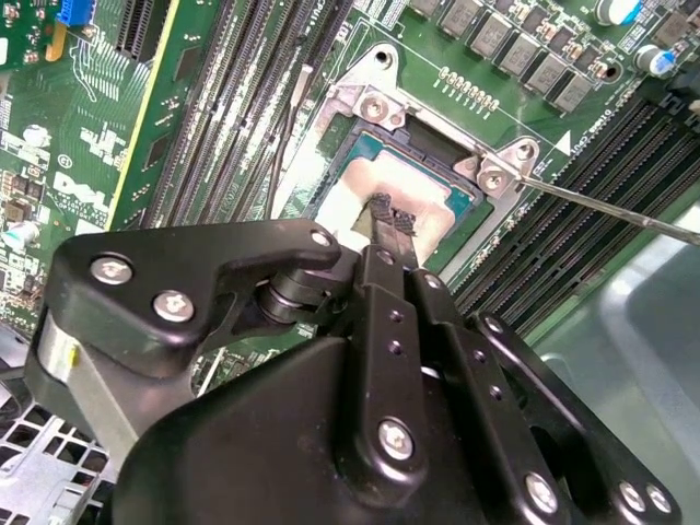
How far is the cpu @ [350, 198] from me, looking through this camera?
1: 23.3 inches
2: 3.0 inches
3: 5.9 inches
4: 11.8 inches

3

Compute the depth of the surface at [407, 253] in camera coordinates.
1: 11.5 inches
2: 5.3 inches
3: 53.9 inches
4: 24.9 inches

2

the surface at [294, 90] or the surface at [94, 273] nearer to camera
1: the surface at [294, 90]
2: the surface at [94, 273]

2

How much distance separates the camera from the surface at [34, 408]?
1: 9.6 inches
2: 15.4 inches
3: 5.9 inches
4: 3.7 inches

1

